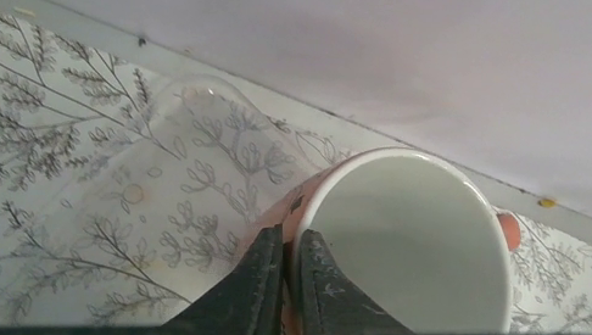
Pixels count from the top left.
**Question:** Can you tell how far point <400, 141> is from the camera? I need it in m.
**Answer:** 0.314 metres

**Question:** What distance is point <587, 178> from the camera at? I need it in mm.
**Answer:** 312 millimetres

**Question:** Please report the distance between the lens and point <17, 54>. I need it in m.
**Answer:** 0.223 metres

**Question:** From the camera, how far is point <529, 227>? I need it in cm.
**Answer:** 33.3 centimetres

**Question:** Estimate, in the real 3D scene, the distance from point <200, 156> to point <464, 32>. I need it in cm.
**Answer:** 12.8 centimetres

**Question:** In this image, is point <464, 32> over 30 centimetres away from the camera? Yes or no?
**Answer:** no

